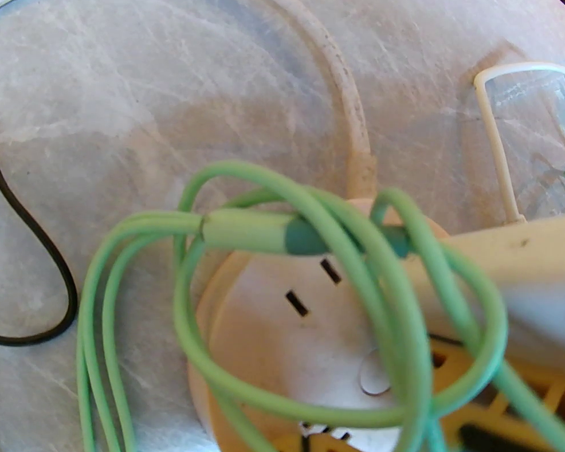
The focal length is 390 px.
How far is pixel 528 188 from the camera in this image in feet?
0.633

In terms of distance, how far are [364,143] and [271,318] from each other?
0.274ft

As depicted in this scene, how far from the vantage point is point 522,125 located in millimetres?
201

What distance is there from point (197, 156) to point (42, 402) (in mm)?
94

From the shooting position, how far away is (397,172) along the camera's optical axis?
0.151 m

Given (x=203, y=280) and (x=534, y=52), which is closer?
(x=203, y=280)

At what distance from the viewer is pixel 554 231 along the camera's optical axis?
2.43 inches

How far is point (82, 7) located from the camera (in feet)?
0.356

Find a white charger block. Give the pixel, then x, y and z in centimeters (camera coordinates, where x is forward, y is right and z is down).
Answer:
(532,289), at (5.8, 4.5, 1.1)

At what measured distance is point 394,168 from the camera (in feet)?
0.495

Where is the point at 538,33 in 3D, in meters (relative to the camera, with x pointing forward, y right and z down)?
(0.245, 0.224, -0.177)

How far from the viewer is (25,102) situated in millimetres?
99

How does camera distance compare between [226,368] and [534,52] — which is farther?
[534,52]

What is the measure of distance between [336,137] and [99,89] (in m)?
0.087

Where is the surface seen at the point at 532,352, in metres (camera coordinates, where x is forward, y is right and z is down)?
(0.062, 0.050, 0.025)

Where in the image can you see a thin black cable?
(31, 224)

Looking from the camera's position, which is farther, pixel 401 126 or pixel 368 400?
pixel 401 126

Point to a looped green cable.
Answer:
(252, 380)

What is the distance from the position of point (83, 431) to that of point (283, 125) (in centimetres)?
12.3

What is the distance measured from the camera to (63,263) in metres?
0.099
